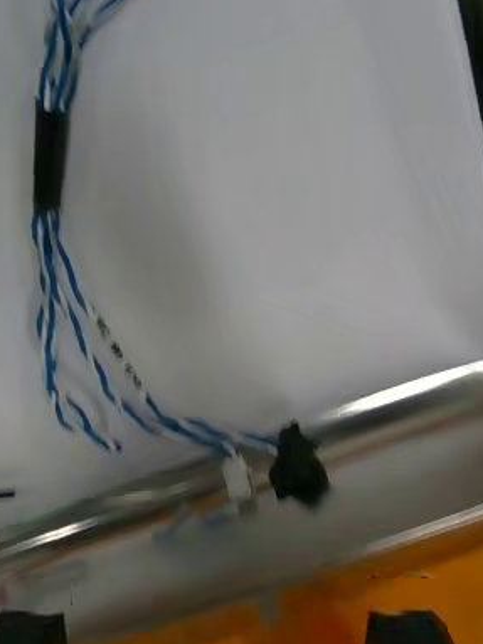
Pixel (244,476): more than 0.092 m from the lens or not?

yes

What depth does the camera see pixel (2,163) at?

Estimated at 0.124 m.

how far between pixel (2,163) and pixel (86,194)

Somewhere around 0.017 m.

